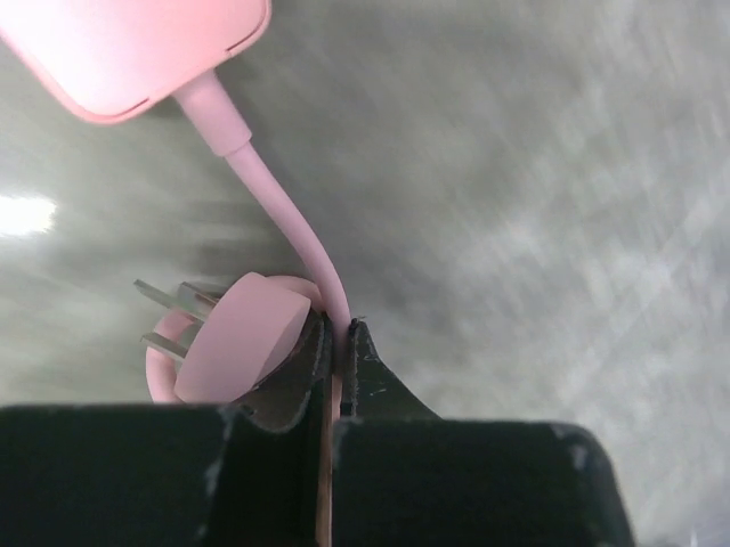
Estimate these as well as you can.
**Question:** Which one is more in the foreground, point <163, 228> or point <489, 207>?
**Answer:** point <163, 228>

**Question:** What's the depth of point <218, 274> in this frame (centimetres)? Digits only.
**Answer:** 13.5

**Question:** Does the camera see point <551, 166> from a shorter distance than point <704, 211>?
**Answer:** Yes

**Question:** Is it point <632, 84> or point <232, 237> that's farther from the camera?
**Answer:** point <632, 84>

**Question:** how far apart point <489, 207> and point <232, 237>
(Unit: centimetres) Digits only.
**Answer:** 9.1

